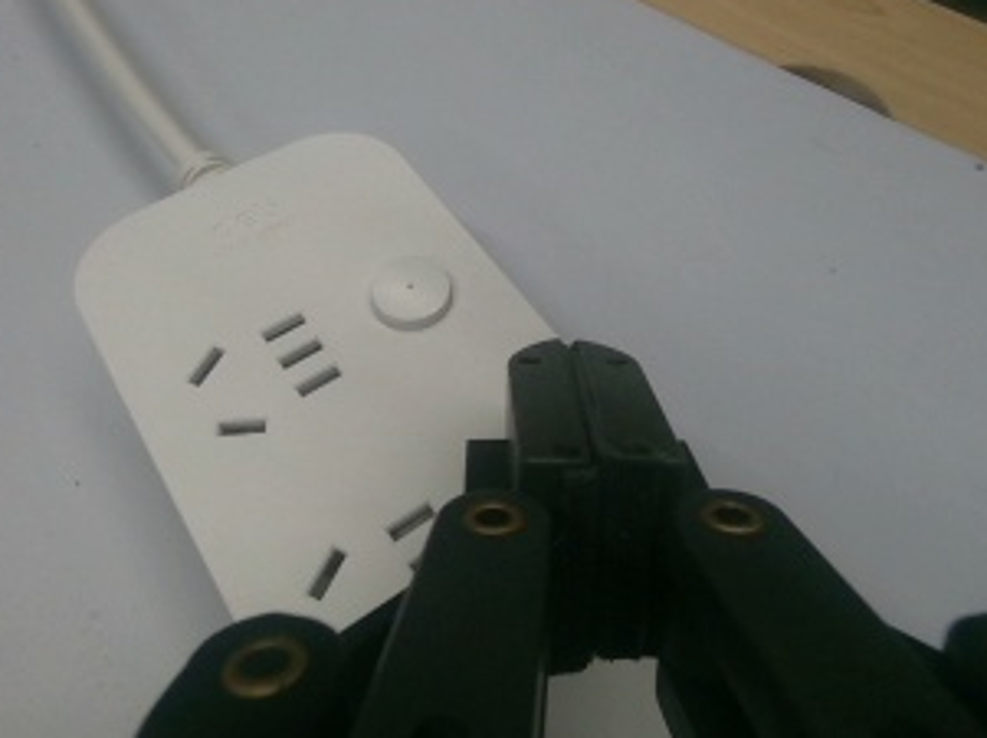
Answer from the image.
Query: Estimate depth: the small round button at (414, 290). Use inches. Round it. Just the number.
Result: 5
